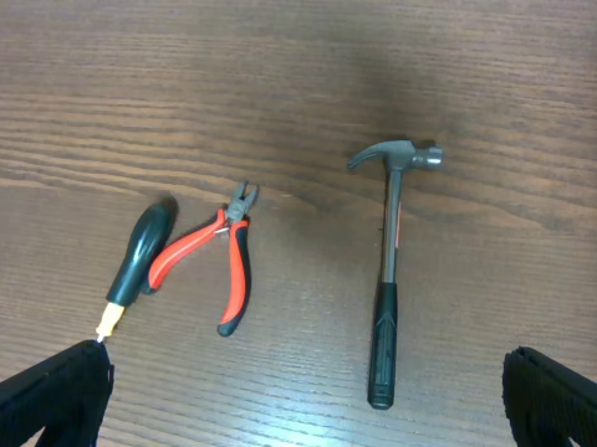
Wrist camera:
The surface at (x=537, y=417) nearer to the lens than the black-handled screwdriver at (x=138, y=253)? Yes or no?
Yes.
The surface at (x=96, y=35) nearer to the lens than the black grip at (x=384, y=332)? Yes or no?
No.
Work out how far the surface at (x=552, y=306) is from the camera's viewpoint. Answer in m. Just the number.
0.268
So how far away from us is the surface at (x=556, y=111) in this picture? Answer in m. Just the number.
0.294
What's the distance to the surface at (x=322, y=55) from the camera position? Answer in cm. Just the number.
32.4
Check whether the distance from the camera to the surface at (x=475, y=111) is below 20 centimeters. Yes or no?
No.
